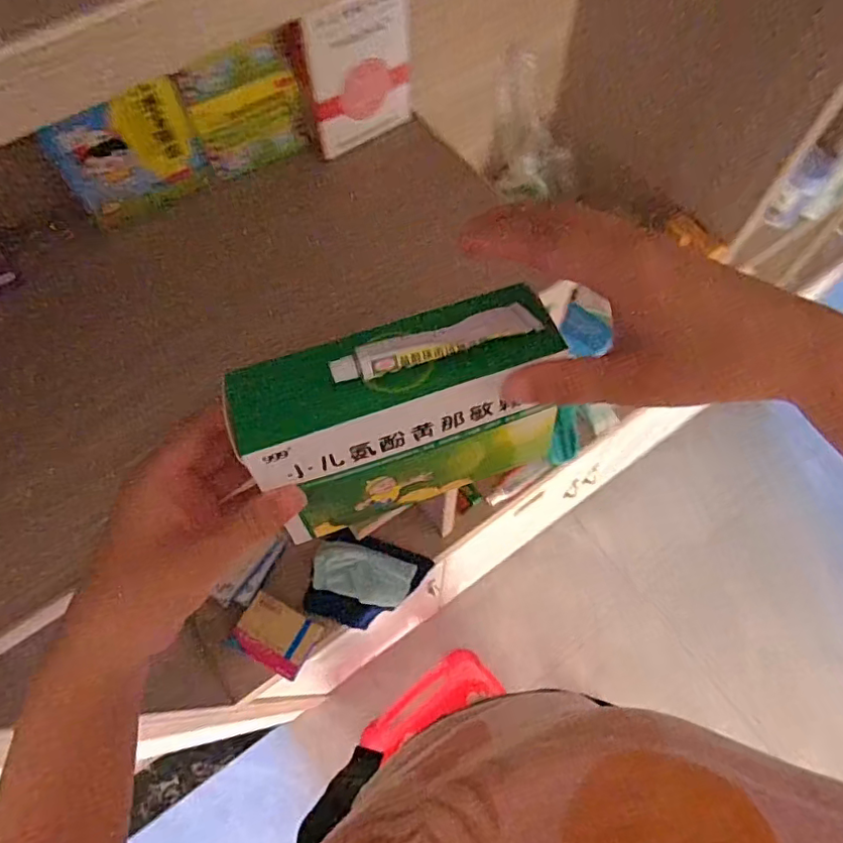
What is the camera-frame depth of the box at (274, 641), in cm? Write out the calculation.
Edges: (243, 612), (309, 656)
Real size across the line of sight: about 11.9 cm
Size in the image = sqrt((309 - 243)^2 + (656 - 612)^2) = 79 px
Focal length: about 580 px
Distance = focal length * real size / size in the image = 580 * 11.9 / 79 = 87.4 cm
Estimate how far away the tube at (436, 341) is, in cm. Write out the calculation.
Edges: (330, 372), (533, 314)
Real size across the line of sight: about 9.4 cm
Size in the image = sqrt((533 - 330)^2 + (372 - 314)^2) = 211 px
Distance = focal length * real size / size in the image = 580 * 9.4 / 211 = 25.8 cm
